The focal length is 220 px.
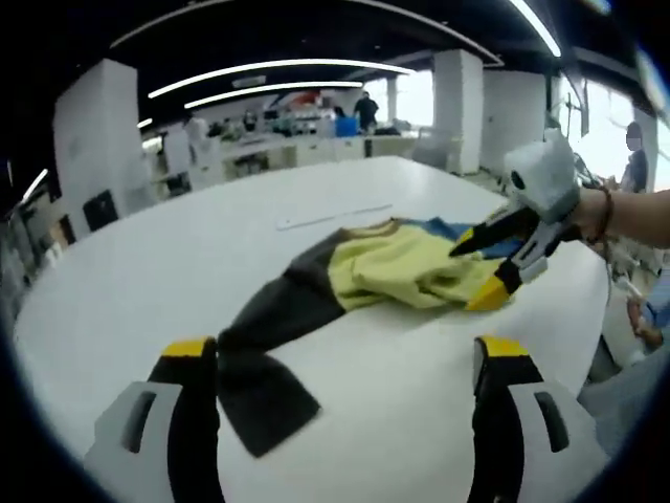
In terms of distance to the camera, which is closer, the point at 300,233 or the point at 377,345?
the point at 377,345

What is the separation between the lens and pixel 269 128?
4.678 m

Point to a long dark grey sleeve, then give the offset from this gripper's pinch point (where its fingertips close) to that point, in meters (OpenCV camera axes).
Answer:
(272,314), offset (-0.082, 0.029, 0.127)

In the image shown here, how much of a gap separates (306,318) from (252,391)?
0.374 ft

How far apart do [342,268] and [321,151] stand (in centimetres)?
211.1

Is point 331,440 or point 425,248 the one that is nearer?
point 331,440

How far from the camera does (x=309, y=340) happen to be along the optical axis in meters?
0.242

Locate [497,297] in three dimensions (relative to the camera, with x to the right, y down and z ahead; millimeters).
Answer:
(153, 48, 180)

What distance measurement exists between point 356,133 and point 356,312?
253.4 cm

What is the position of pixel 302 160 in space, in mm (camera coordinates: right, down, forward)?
(-421, -892, 2126)

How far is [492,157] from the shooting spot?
12.102 ft

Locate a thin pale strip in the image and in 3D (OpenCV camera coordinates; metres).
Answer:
(335, 217), at (-0.018, -0.072, 0.510)

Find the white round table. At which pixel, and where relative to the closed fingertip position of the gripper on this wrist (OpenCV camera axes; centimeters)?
(157, 262), offset (-42.7, -1.8, 25.9)

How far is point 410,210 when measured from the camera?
0.537 meters

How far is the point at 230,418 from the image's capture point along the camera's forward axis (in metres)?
0.151

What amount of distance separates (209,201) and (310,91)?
5900 millimetres

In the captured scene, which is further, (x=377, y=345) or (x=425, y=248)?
(x=425, y=248)

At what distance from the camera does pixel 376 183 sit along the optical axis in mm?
722

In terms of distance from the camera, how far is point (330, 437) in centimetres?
14.6

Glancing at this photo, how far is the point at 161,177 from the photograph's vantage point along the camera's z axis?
1.561 meters
